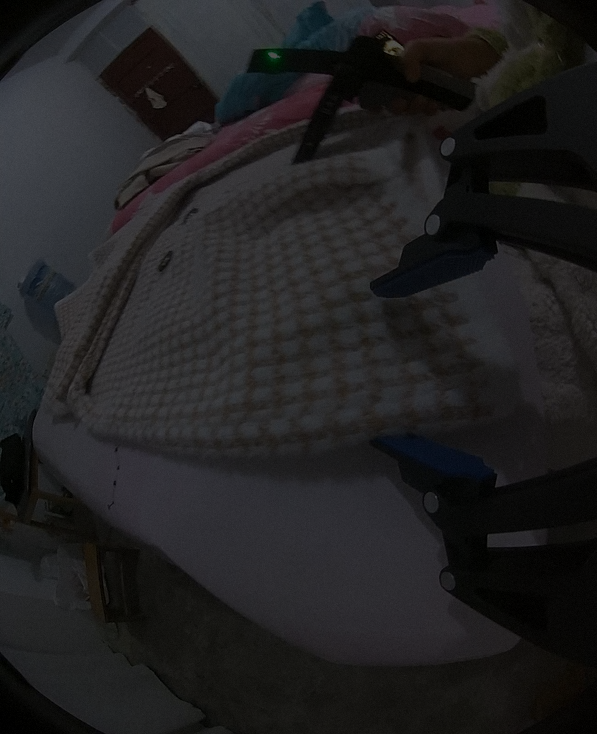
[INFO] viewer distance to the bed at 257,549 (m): 0.109
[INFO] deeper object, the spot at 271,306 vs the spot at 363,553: spot at 271,306
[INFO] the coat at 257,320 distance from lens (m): 0.139
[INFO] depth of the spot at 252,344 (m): 0.132
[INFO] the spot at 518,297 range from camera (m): 0.110
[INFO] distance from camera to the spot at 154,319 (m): 0.206
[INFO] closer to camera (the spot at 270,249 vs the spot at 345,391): spot at 345,391
